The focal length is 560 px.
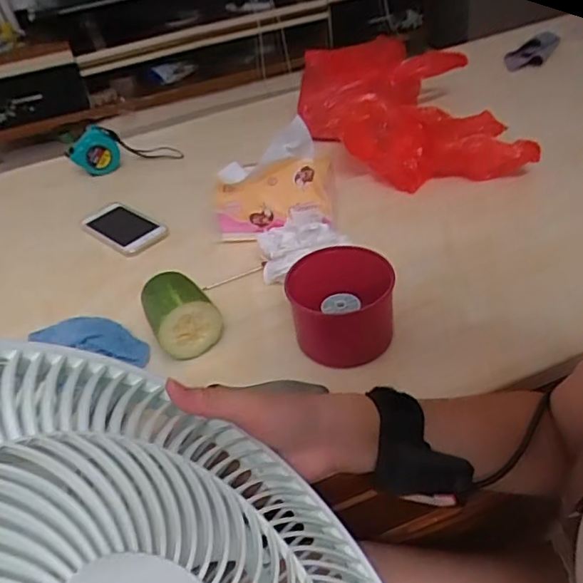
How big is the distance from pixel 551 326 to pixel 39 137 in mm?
2017

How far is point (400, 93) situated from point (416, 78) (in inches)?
1.62

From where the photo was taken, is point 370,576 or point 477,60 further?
point 477,60

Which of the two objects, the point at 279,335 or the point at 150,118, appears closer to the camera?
the point at 279,335

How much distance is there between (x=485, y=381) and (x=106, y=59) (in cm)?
183.3

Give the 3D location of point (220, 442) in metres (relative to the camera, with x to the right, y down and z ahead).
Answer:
(-0.047, 0.099, 0.372)

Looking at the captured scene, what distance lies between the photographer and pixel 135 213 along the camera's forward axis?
2.664 feet

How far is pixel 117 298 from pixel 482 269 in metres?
0.433

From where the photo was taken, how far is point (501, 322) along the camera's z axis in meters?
0.553

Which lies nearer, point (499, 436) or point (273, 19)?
point (499, 436)

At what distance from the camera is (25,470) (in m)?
0.245

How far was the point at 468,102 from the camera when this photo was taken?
991 mm

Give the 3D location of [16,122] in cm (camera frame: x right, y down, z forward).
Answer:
(-96.8, -59.6, 198.8)

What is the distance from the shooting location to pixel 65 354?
1.067 feet

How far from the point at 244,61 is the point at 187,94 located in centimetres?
26.0

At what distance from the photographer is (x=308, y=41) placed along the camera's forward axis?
2066 mm

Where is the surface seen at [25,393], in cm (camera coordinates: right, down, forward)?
(-15.0, 5.7, 31.7)

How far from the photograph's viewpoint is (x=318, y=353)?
0.534 m

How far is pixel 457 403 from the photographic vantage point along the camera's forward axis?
0.443 m

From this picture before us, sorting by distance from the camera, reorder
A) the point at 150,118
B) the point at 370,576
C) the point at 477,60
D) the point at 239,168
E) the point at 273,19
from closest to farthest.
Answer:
the point at 370,576, the point at 239,168, the point at 477,60, the point at 273,19, the point at 150,118

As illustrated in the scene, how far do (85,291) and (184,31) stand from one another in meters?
1.490

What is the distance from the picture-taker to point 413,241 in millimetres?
657

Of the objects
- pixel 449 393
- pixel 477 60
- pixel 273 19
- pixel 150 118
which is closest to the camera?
pixel 449 393
